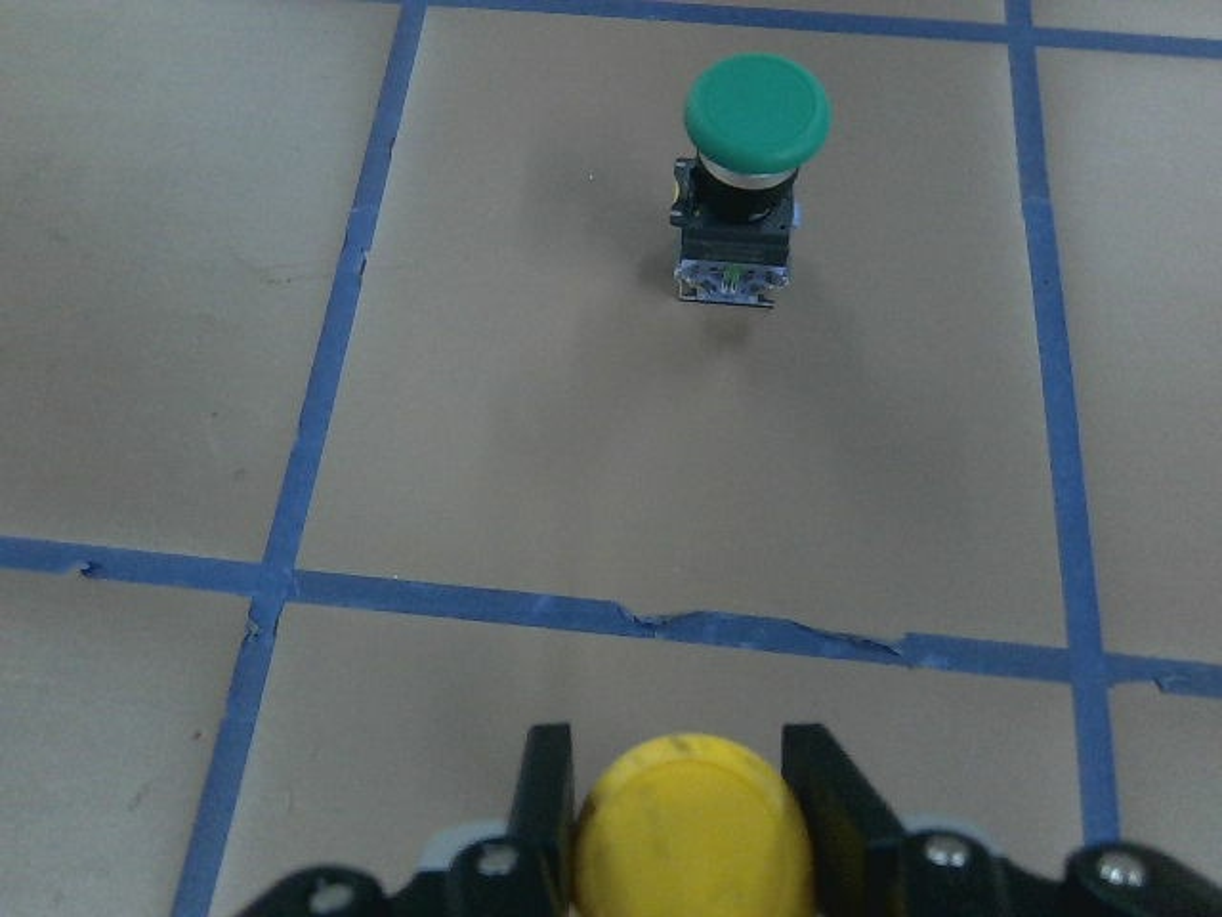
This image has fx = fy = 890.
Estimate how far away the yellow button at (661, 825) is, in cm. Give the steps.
True size ≈ 3.5 cm
Edge pixels: (579, 825), (804, 825)
Size in pixels = 804 - 579 = 225 px
Depth = focal length · true size / size in pixels = 890 · 3.5 / 225 = 13.8 cm
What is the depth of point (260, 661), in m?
0.259
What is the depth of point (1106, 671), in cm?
25.2
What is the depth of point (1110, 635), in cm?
25.5
